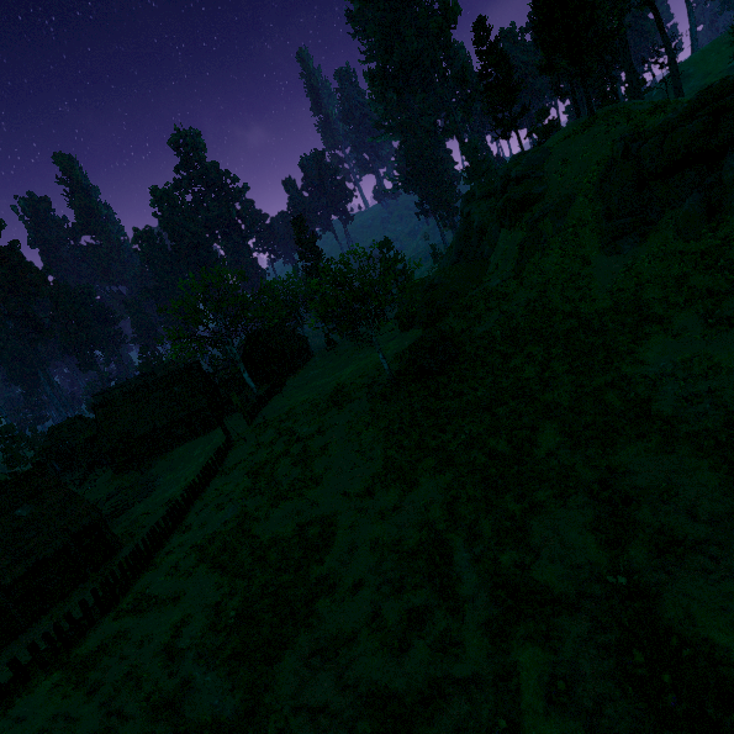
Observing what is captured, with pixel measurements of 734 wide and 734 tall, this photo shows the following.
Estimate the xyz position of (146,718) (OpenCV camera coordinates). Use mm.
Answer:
(-6712, 10681, 12383)

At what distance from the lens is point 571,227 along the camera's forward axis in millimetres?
26856

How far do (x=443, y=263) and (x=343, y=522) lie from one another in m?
41.8

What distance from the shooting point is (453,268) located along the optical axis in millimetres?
41983

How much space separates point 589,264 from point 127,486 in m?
47.6

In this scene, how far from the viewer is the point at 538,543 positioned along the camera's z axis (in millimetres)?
12171

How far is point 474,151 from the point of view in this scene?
6672cm

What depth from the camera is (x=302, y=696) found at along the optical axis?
11691 mm

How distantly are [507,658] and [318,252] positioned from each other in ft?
235

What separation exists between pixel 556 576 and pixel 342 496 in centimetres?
1177

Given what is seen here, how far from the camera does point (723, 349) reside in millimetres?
14077

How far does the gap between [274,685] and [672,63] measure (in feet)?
215

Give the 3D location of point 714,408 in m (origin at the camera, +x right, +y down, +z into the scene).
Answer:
(11.34, 1.37, 12.76)

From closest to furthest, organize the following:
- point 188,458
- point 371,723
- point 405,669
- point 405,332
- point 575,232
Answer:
1. point 371,723
2. point 405,669
3. point 575,232
4. point 188,458
5. point 405,332

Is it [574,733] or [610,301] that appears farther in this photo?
[610,301]

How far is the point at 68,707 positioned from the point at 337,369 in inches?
1558

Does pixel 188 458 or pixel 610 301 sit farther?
pixel 188 458

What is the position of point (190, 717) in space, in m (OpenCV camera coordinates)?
(-5.32, 10.56, 12.27)

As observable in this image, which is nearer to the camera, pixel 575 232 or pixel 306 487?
pixel 306 487

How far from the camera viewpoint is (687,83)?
6408 centimetres

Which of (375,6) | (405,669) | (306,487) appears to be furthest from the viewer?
(375,6)

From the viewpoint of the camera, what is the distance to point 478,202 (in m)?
49.7

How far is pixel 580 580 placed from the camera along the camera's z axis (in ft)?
34.8
